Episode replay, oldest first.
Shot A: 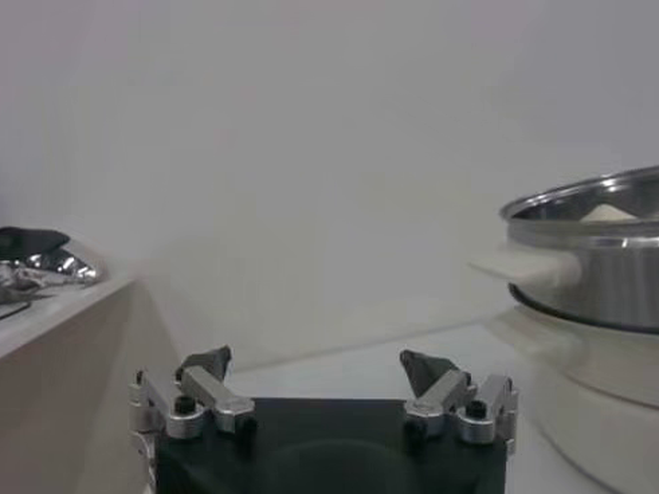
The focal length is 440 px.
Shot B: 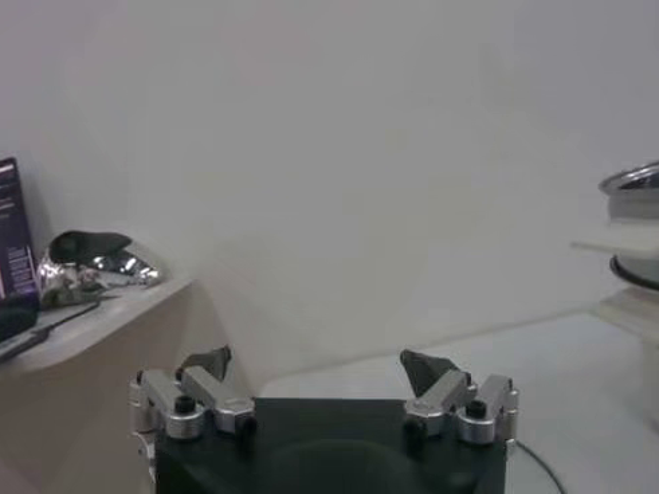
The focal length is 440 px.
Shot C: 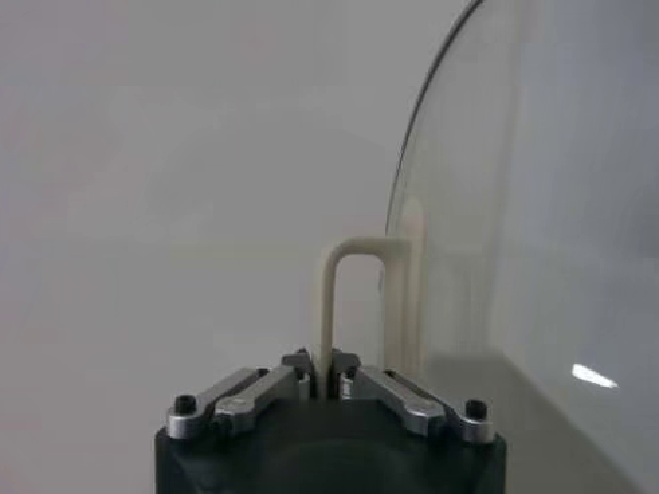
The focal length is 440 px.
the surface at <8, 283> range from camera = 20 inches.
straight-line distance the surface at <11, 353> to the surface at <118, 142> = 12 inches.
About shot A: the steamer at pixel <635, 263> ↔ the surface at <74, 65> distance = 30 inches.
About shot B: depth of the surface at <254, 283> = 28 inches.
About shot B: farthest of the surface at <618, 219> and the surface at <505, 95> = The surface at <505, 95>.
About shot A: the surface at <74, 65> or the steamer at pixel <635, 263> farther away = The surface at <74, 65>.
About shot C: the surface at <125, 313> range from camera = 21 inches.
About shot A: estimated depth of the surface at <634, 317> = 12 inches.
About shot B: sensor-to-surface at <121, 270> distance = 26 inches.
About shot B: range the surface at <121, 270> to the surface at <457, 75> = 23 inches.
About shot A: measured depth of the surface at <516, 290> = 16 inches.
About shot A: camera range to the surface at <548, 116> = 27 inches.
